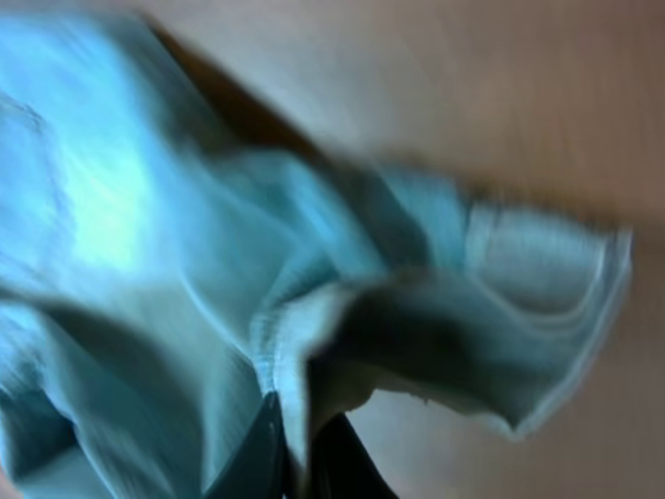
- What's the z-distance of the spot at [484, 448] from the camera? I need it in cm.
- approximately 16.6 cm
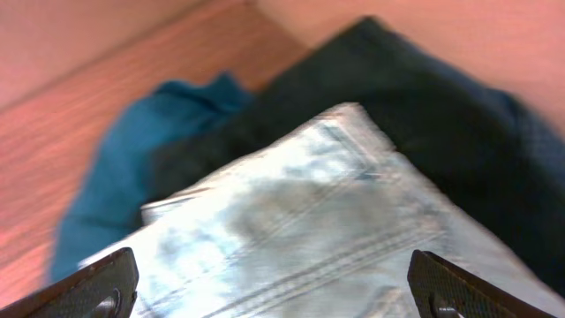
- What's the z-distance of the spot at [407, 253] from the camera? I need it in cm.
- approximately 15.0 cm
